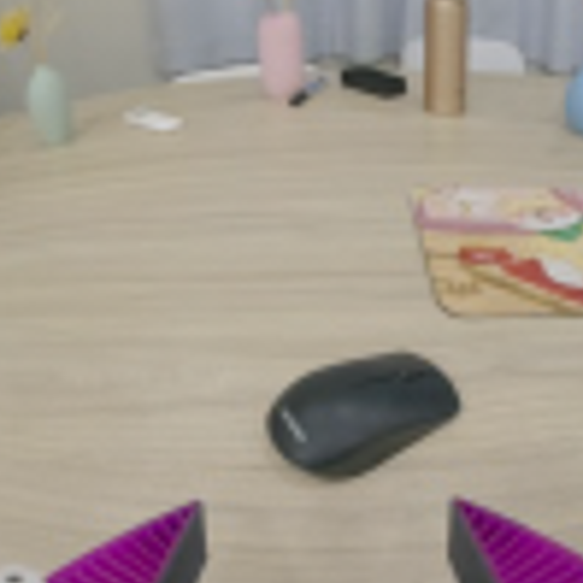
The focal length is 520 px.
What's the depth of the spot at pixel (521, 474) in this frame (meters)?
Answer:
about 0.244 m
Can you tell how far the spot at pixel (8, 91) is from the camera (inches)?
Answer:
about 54.0 in
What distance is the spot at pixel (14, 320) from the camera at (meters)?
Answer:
about 0.391 m
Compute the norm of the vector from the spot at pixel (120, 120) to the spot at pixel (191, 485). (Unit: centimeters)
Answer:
about 72.2 cm
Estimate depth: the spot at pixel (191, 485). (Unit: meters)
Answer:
about 0.259 m
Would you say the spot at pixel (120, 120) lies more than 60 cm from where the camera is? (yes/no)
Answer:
yes
